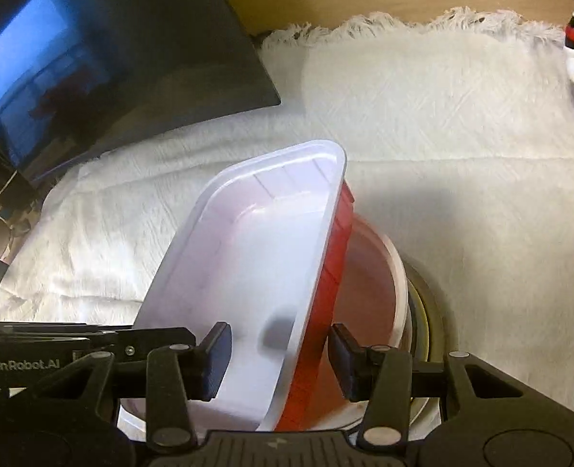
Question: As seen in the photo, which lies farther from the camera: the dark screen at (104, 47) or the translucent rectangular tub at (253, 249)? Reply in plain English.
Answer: The dark screen is more distant.

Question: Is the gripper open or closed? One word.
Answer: Open

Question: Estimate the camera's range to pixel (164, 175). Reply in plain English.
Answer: Around 19.2 inches.

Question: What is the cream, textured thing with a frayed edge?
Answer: A cloth

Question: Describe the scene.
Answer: A white rectangular tub with a red side rests tilted in a round, pinkish bowl-like container on a cream cloth with a frayed edge. Black gripper parts reach in from the bottom of the view. A dark, glossy panel stands at the upper left.

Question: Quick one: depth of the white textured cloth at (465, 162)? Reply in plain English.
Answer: That's 13.6 inches.

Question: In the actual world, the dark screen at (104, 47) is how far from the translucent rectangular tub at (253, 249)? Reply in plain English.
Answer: Just about 15.2 inches.

